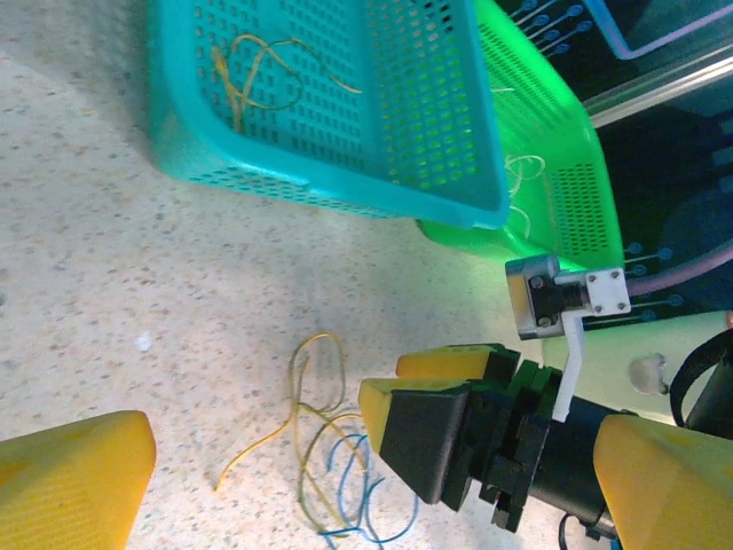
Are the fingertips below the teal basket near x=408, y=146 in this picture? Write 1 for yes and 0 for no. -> 1.
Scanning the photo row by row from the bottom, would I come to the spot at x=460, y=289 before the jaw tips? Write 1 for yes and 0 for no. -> 0.
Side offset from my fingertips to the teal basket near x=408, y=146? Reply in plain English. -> The left/right displacement of the teal basket near x=408, y=146 relative to the tool tip is 28 millimetres to the right.
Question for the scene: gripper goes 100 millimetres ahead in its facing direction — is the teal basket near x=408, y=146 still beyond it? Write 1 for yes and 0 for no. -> 1
